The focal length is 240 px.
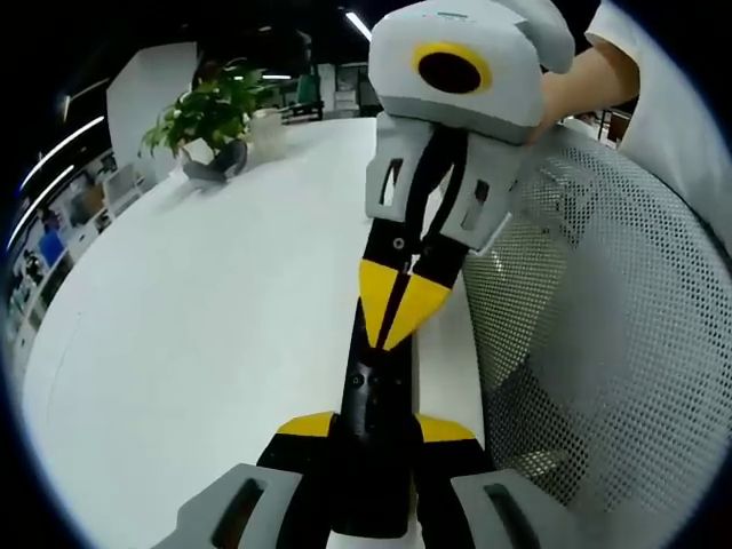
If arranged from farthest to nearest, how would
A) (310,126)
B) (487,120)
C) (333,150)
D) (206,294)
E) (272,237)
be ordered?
1. (310,126)
2. (333,150)
3. (272,237)
4. (206,294)
5. (487,120)

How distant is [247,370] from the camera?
14.6 cm

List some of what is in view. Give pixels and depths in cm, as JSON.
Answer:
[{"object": "white table", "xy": [207, 319], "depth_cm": 17.4}, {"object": "slim black remote control", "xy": [382, 382], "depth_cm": 12.1}, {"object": "potted plant", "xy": [212, 120], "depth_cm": 35.4}]

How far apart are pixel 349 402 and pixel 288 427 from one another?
0.038 m

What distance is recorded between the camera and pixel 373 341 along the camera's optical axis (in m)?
0.137

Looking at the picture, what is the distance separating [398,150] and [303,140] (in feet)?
2.635

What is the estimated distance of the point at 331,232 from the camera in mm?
257

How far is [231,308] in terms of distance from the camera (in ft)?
0.600

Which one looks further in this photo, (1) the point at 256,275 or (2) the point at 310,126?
(2) the point at 310,126

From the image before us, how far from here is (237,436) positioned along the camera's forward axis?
0.112m

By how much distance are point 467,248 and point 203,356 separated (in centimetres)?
19.8

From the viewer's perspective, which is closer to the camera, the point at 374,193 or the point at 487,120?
the point at 487,120

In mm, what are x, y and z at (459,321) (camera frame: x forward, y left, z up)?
(174, -61, -21)

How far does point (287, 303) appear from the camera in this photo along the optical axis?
7.37 inches

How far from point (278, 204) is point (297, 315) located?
0.220 m

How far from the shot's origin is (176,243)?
0.266 meters

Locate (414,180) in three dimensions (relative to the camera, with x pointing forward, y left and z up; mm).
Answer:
(113, -19, 59)

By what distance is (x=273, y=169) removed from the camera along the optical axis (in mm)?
449
